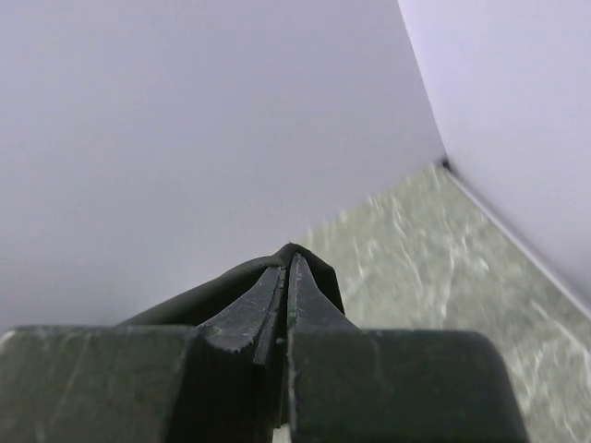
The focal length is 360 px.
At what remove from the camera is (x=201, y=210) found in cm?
79.8

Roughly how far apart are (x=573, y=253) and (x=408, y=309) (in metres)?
0.257

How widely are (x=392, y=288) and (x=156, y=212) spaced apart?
513 millimetres

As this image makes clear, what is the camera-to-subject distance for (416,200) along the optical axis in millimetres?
783

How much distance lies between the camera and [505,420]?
0.094 feet

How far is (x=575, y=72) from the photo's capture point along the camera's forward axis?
33.0 cm

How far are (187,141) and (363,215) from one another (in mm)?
409

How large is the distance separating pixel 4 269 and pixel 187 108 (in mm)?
563

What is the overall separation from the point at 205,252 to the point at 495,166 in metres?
0.640

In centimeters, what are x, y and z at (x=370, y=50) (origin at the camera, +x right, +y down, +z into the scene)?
(12.3, -31.0, 65.9)

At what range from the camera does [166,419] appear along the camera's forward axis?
30 mm

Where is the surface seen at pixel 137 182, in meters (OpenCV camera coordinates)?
(-0.334, -0.076, 0.727)

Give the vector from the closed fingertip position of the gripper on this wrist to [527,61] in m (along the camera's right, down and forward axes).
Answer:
(0.247, -0.189, 0.236)

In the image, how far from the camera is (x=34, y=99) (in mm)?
598

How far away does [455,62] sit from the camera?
54.2 centimetres

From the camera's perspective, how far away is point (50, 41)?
0.553m

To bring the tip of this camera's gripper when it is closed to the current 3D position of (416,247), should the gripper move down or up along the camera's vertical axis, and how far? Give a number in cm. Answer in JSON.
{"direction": "down", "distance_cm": 3.5}

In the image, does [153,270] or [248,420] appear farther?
[153,270]

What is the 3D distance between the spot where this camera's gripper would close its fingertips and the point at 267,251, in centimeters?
76.6

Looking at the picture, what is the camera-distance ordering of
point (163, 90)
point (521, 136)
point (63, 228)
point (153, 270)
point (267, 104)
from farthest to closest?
point (153, 270) → point (63, 228) → point (267, 104) → point (163, 90) → point (521, 136)

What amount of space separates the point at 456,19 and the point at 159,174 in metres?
0.579

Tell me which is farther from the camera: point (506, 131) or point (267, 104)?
point (267, 104)

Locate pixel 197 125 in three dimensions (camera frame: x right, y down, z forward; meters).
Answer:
(-0.200, -0.177, 0.682)

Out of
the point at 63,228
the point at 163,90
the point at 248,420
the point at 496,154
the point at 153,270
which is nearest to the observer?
the point at 248,420

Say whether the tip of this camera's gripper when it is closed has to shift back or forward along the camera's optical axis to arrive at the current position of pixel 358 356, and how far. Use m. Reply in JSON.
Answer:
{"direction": "back", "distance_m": 0.117}

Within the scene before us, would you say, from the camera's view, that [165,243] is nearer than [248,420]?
No

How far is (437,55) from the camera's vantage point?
591 millimetres
